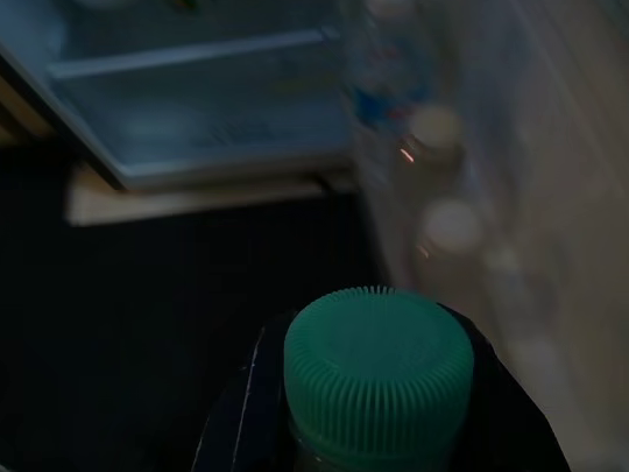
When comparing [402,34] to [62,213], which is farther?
[62,213]

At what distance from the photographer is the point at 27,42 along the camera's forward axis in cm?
58.3

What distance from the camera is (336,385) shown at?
6.3cm

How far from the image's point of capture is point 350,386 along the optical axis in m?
0.062

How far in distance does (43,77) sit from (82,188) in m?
0.296

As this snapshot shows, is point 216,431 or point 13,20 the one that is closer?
point 216,431

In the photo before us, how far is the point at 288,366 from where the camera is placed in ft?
0.227

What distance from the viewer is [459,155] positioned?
1.077 feet

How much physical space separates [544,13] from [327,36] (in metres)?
0.353

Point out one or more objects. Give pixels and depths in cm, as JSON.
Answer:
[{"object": "green cap", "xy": [376, 364], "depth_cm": 6.5}]

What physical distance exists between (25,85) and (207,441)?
672mm

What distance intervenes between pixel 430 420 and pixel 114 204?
0.875 metres

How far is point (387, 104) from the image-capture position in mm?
340

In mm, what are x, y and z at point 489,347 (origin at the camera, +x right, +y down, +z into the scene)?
(30, 19, 79)

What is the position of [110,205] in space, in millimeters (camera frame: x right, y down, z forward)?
(-365, -54, 849)

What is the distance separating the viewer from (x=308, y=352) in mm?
68

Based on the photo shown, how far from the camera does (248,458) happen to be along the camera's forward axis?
61mm

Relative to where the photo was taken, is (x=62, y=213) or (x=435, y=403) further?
(x=62, y=213)
